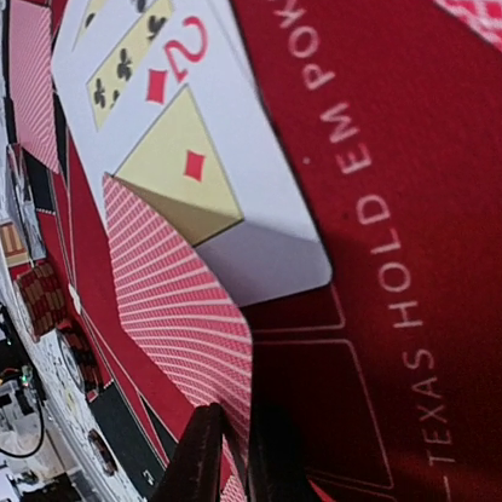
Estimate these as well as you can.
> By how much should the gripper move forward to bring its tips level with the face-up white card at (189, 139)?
2.4 cm
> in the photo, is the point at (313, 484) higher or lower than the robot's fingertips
lower
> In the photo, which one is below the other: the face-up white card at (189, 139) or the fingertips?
the fingertips
